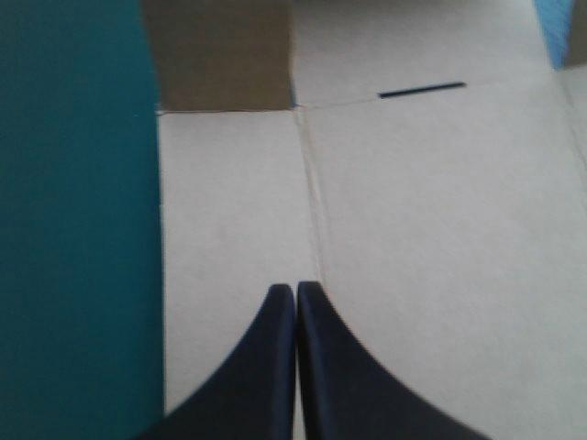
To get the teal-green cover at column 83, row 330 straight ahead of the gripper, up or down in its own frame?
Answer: down
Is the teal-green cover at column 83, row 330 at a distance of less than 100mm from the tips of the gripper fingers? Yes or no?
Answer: no
